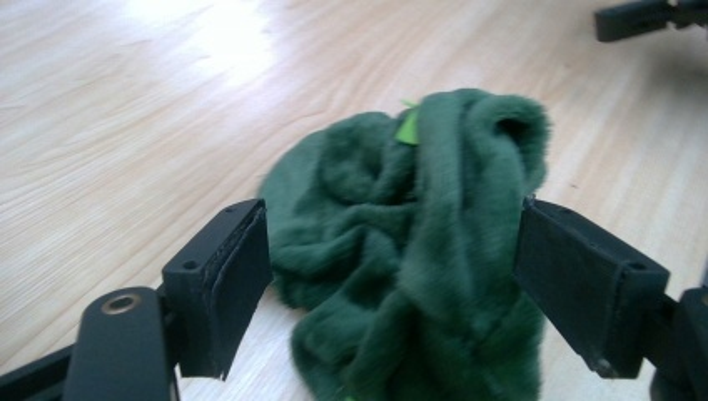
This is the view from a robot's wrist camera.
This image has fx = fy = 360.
Question: Pixel (324, 348) or pixel (182, 228): which one is nearer the camera?
Answer: Pixel (324, 348).

Question: How far from the camera would you say pixel (152, 116) is?
Answer: 0.250 metres.

Question: How far back is the cloth @ (418, 251) relative to pixel (538, 231), as seen by the camera?
Answer: 0.033 metres.

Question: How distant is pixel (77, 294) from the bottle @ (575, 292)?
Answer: No bottle in this image.

